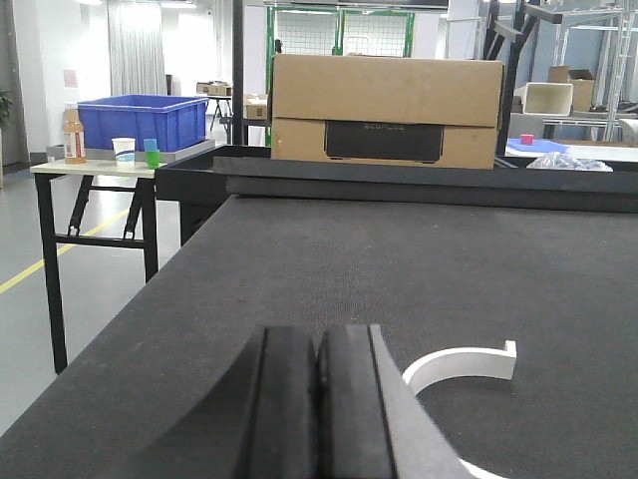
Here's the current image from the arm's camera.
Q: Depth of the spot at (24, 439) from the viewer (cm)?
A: 34.6 cm
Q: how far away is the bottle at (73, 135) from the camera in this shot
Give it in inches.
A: 59.4 in
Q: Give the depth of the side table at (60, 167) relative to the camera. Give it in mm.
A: 1521 mm
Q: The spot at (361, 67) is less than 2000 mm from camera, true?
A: yes
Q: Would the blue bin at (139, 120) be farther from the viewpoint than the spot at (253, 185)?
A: yes
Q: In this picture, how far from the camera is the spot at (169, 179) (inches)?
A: 55.7 in
